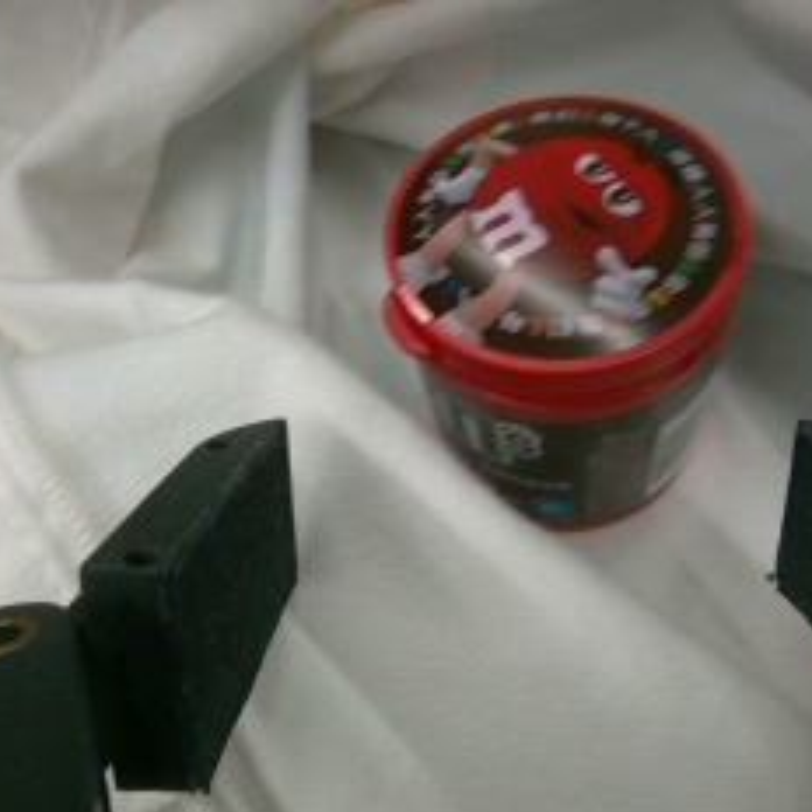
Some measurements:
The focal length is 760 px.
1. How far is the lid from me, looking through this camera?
around 12.7 cm
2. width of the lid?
around 6.1 cm
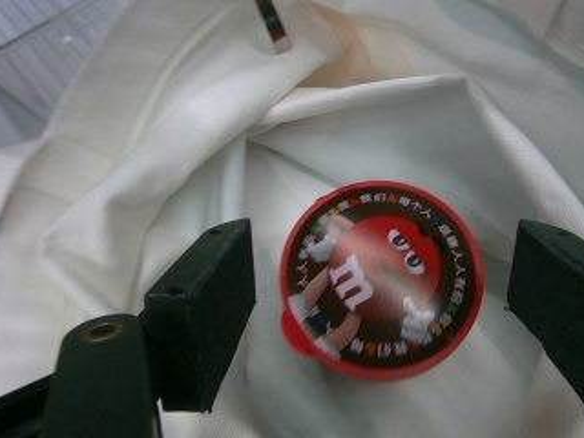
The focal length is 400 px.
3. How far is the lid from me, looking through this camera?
around 12.0 cm
